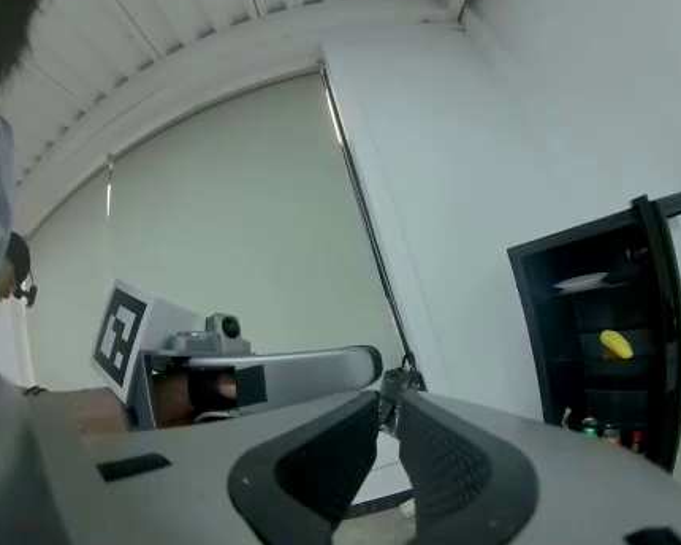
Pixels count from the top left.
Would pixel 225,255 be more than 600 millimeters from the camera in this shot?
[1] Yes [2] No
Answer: [1] Yes
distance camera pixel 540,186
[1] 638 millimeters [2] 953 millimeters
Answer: [2] 953 millimeters
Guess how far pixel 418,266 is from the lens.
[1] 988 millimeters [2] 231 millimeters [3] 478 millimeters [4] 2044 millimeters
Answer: [1] 988 millimeters
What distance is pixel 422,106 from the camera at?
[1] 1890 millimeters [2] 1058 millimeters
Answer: [2] 1058 millimeters
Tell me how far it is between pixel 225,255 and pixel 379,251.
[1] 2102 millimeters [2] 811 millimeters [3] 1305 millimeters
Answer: [2] 811 millimeters
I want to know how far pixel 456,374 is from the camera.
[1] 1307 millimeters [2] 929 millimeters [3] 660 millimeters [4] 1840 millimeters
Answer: [2] 929 millimeters
